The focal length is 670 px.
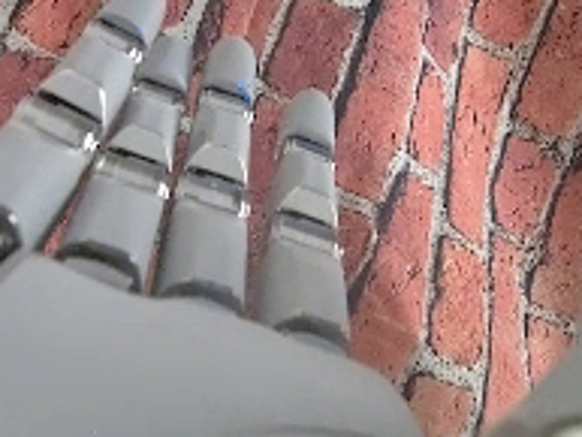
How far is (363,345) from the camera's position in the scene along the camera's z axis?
596 millimetres

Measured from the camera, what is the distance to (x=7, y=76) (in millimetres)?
539

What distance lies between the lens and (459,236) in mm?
640

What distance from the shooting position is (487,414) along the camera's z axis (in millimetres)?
624

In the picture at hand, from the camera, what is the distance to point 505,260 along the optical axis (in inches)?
27.07

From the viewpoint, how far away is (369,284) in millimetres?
586

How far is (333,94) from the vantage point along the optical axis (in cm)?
57.2
